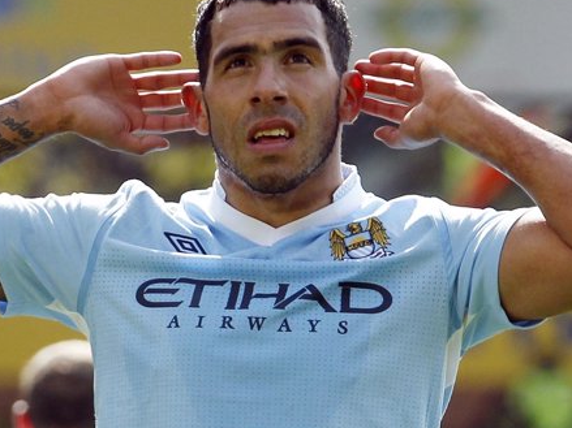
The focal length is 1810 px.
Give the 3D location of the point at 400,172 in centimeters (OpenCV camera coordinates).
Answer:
(115, -42, 1818)

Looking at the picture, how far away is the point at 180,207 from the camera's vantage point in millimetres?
4641

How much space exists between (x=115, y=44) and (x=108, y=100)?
13.1 metres

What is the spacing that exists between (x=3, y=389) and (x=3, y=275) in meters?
13.8

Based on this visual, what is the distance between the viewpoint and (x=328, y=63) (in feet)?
14.8

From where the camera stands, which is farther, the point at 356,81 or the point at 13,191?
the point at 13,191

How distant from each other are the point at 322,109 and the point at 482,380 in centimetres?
1352

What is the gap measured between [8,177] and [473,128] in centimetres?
1342

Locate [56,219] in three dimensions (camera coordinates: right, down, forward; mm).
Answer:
(-578, 13, 4550)

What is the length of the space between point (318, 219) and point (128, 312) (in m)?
0.54

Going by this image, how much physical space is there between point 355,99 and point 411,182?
1348 centimetres

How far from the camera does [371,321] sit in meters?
4.26

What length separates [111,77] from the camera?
4.81m

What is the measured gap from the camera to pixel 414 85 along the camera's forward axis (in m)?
4.65

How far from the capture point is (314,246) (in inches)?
175

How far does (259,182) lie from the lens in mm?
4433

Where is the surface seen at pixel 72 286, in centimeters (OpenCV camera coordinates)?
(-53, 18, 448)

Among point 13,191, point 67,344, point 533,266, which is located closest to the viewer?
point 533,266

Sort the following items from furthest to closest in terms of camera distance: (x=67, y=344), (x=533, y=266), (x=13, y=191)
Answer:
(x=13, y=191) > (x=67, y=344) > (x=533, y=266)

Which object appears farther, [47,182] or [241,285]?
[47,182]

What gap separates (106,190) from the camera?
1744 centimetres

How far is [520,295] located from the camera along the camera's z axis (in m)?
4.27

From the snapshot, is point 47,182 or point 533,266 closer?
point 533,266
